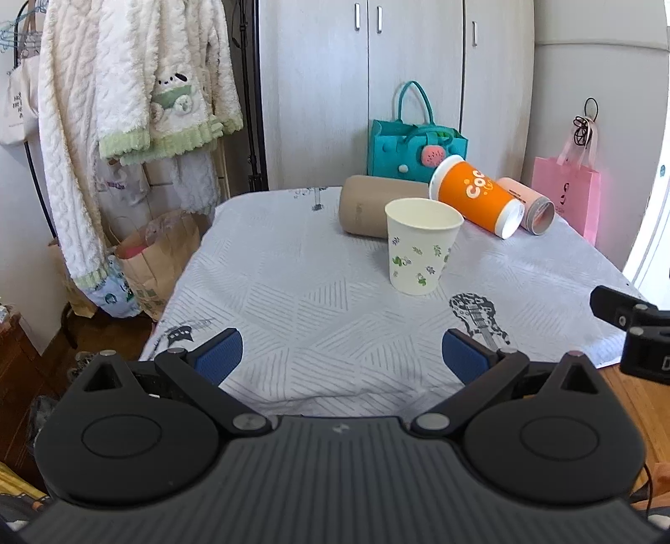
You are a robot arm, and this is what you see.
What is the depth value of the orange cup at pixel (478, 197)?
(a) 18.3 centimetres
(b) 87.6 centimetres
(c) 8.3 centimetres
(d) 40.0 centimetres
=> d
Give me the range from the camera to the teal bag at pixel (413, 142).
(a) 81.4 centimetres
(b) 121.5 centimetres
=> a
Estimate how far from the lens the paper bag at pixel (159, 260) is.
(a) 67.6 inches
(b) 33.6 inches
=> b
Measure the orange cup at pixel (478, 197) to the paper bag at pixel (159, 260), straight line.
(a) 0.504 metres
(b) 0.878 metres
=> b
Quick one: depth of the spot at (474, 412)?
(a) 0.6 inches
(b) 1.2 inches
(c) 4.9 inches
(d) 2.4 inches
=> d
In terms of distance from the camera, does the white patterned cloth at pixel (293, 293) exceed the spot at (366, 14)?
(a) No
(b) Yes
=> a
